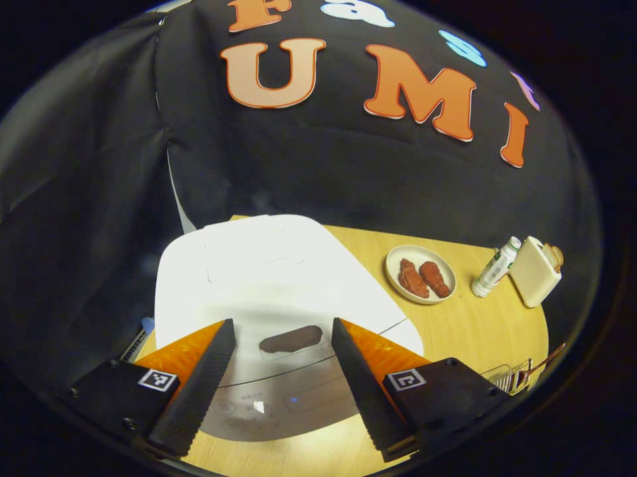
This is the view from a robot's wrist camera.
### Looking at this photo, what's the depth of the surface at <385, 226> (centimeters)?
66.7 centimeters

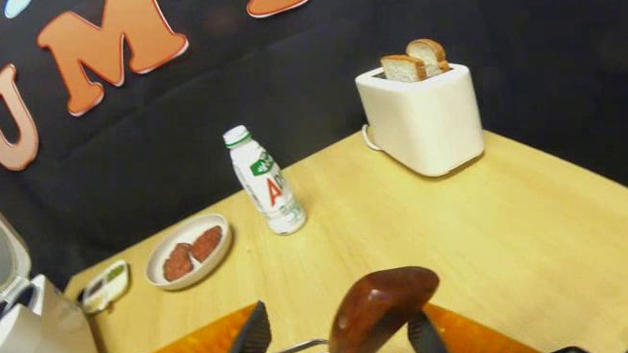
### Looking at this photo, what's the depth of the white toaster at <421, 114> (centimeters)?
34.2 centimeters

